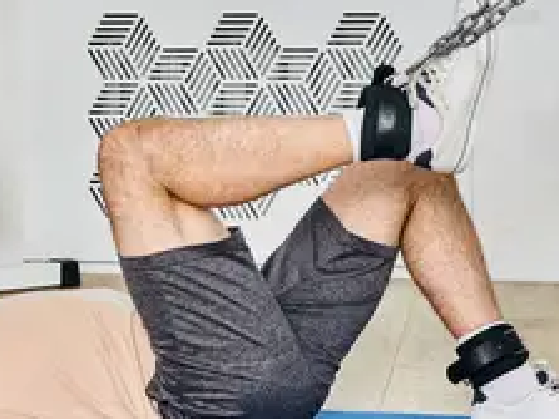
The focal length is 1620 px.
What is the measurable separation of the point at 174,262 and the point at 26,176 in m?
2.33

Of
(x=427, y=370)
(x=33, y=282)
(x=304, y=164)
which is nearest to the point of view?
(x=304, y=164)

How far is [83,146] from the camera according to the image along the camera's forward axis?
4350 mm

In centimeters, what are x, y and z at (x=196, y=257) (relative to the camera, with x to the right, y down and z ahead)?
(-11, 6, 212)

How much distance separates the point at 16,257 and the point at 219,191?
2.35m

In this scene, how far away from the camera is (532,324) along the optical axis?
358cm

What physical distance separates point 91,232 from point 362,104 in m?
2.37

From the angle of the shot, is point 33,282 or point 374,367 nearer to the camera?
point 374,367

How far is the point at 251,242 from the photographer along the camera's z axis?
4.35 m

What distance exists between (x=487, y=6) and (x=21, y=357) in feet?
2.57

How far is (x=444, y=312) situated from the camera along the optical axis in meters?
2.39

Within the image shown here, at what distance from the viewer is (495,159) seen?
4.19 m

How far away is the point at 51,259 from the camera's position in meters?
4.38

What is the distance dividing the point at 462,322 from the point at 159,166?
540 mm

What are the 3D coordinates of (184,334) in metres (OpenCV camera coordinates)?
(-0.12, 0.16, 2.12)

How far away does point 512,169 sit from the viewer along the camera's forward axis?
13.7ft

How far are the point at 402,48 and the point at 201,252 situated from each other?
7.11 ft

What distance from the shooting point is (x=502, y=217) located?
420 cm

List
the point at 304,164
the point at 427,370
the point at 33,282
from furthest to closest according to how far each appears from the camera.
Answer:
the point at 33,282 > the point at 427,370 > the point at 304,164

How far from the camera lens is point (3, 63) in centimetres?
434

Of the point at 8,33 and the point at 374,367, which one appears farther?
the point at 8,33

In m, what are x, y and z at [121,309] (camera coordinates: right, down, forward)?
(-0.23, 0.14, 2.35)
